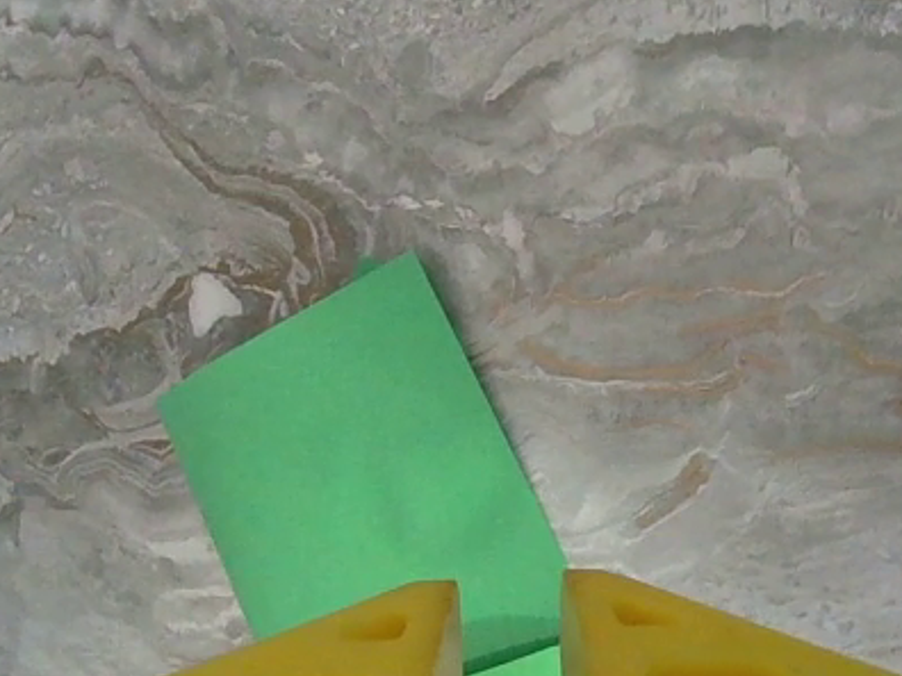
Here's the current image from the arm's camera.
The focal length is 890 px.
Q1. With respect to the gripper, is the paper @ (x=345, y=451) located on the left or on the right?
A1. left

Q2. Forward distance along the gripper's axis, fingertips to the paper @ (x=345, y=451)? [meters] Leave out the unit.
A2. 0.122

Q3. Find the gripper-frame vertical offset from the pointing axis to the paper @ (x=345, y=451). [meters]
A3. down: 0.067

